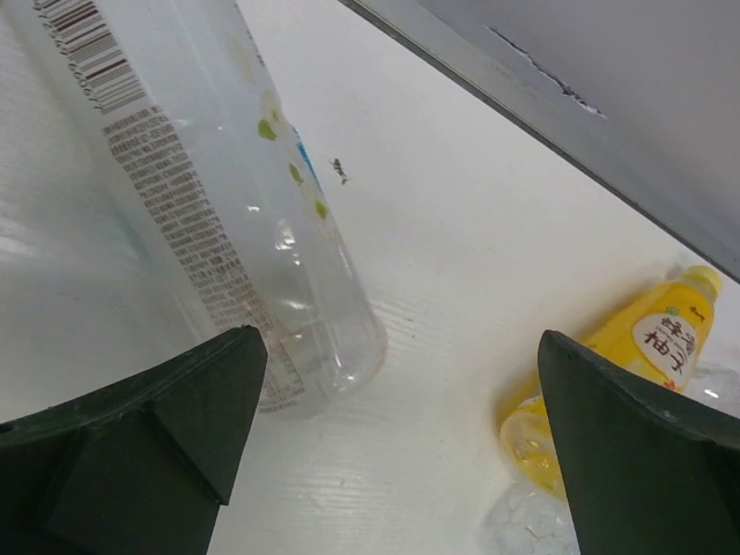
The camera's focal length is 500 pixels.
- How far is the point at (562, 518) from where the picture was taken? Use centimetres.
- 33.6 cm.
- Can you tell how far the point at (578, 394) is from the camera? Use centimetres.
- The depth is 10.7 cm.
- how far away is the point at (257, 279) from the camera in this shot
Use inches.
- 6.3 in, roughly.
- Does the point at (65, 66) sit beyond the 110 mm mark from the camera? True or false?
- True
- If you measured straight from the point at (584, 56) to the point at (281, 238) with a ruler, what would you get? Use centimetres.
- About 21.5 cm apart.
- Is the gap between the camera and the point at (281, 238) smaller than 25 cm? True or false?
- True
